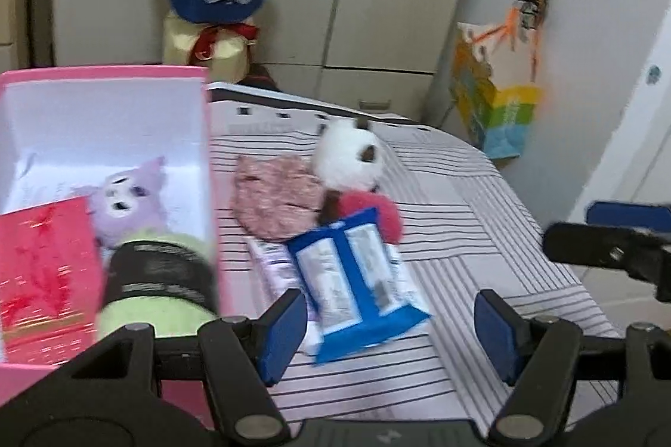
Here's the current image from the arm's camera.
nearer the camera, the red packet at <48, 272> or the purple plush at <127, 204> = red packet
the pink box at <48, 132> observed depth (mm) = 326
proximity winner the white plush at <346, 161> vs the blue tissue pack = blue tissue pack
